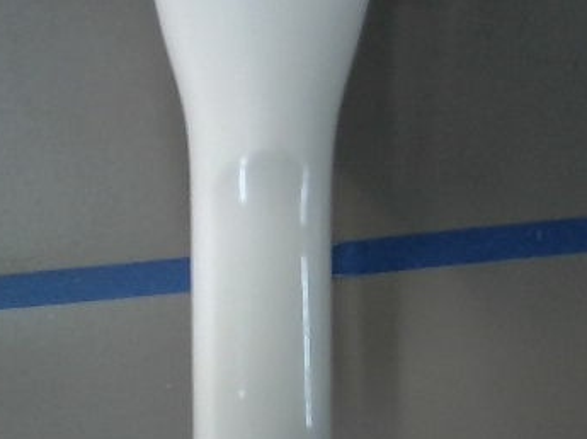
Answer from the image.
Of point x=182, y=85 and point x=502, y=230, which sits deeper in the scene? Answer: Point x=502, y=230.
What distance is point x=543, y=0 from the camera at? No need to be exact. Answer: 18 cm.
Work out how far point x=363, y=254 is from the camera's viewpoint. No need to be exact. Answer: 20 cm.
